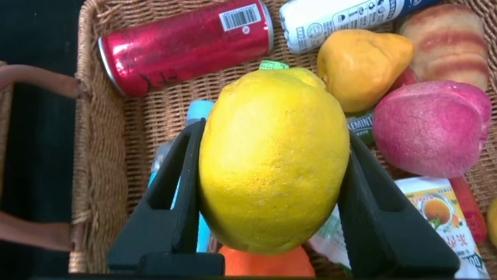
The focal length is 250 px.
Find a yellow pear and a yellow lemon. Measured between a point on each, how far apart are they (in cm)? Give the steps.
Yellow pear: at (364, 66), depth ≈ 20.0 cm
Yellow lemon: at (272, 162), depth ≈ 8.7 cm
Offset in the image plane ≈ 10.9 cm
Depth offset = 20.0 − 8.7 = 11.3 cm
Total distance = √(offset in the image plane² + depth offset²) = √(10.9² + 11.3²) = 15.7 cm
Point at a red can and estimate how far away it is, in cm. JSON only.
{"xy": [182, 47], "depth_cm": 21.9}
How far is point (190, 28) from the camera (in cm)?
21.7
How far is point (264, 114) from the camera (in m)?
0.09
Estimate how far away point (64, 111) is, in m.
0.26
